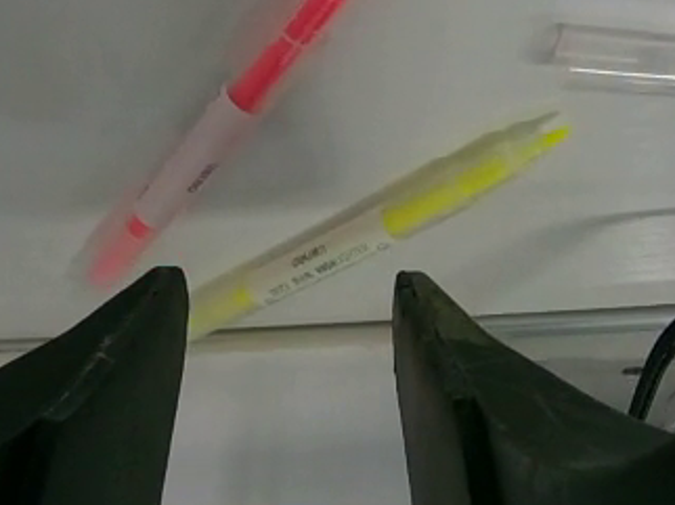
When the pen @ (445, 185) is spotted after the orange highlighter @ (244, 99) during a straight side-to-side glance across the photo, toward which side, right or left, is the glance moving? right
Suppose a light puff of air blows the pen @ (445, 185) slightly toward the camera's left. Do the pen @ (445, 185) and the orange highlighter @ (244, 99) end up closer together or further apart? closer together
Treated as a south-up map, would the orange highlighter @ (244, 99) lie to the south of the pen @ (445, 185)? yes
